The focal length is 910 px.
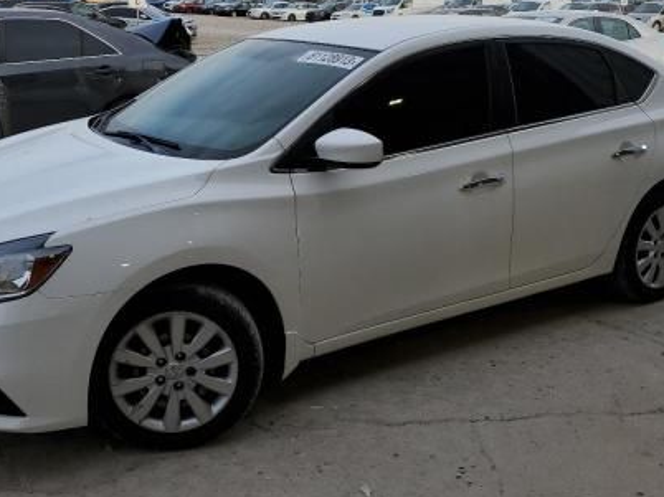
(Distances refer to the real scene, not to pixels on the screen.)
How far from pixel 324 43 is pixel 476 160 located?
35.7 inches

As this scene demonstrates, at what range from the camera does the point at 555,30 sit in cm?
466

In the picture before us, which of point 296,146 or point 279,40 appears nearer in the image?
point 296,146

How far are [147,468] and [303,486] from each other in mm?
585

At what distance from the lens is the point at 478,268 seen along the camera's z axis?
421cm

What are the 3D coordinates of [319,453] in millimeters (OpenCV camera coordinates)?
(-48, 781, 3508)

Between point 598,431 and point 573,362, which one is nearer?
point 598,431

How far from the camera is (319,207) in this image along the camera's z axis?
366cm

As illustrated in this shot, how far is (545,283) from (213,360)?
1911 mm

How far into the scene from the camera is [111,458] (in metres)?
3.45

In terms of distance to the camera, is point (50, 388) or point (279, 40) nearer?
point (50, 388)

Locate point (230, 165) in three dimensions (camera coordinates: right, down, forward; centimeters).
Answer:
(-40, -32, 354)

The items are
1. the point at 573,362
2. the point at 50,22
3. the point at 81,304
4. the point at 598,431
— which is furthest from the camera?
the point at 50,22

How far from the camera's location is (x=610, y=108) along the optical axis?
4.72 meters

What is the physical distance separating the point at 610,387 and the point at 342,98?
175 cm

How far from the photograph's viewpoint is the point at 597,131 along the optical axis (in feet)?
15.1

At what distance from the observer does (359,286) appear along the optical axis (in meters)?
3.82

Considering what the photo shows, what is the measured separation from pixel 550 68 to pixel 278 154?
1676 mm

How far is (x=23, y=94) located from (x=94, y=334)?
18.6 ft

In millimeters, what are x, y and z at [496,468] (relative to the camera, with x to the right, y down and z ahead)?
(608, 812, 3417)

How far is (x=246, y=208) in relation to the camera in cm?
348

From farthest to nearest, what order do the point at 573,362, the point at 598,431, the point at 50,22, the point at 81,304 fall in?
the point at 50,22 → the point at 573,362 → the point at 598,431 → the point at 81,304

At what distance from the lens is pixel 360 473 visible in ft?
11.0
